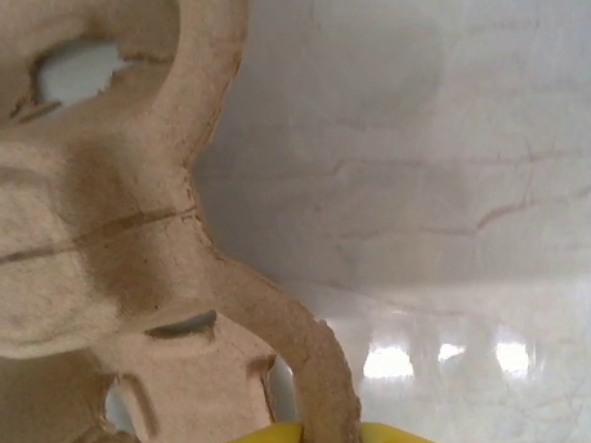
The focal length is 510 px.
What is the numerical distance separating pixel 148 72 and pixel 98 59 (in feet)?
0.050

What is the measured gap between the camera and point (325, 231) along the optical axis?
12.0 centimetres

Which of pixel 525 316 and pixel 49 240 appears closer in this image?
pixel 49 240

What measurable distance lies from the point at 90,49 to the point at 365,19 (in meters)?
0.060

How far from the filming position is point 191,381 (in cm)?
13.3

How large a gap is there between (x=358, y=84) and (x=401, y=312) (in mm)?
54

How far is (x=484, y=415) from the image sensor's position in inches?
4.97

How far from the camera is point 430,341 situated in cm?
12.3

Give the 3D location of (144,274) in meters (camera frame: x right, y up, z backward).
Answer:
(-0.023, -0.008, -0.077)

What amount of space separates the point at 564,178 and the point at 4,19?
127mm

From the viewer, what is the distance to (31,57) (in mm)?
117

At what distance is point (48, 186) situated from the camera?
0.234ft

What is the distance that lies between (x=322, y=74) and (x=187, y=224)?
0.170 ft

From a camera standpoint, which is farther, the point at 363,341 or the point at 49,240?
the point at 363,341

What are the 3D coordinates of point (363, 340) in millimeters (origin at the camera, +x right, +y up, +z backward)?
(17, -30, -125)

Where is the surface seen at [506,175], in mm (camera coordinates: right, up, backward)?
(47, 10, -111)

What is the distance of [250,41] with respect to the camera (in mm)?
111

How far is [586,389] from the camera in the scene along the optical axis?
0.396 feet

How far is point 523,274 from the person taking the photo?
11.6 centimetres

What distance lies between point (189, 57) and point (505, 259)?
0.083m

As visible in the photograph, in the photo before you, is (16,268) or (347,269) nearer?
(16,268)
